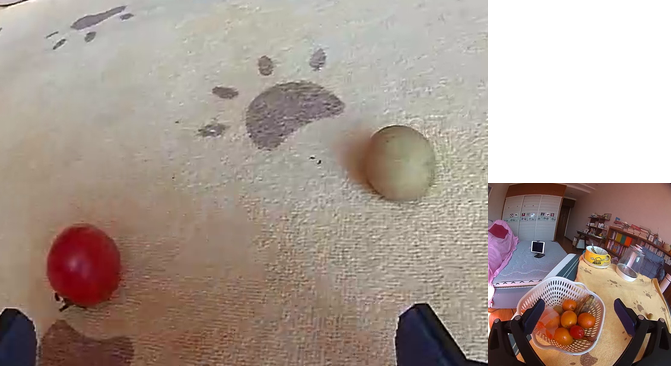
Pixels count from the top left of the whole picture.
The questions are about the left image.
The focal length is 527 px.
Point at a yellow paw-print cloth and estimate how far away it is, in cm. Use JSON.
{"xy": [392, 18], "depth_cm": 25.3}
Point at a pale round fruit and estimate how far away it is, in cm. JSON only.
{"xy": [402, 163], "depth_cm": 17.0}
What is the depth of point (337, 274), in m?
0.17
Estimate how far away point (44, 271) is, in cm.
21.6
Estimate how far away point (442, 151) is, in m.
0.19
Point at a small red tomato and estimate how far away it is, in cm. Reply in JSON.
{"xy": [84, 265], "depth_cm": 18.1}
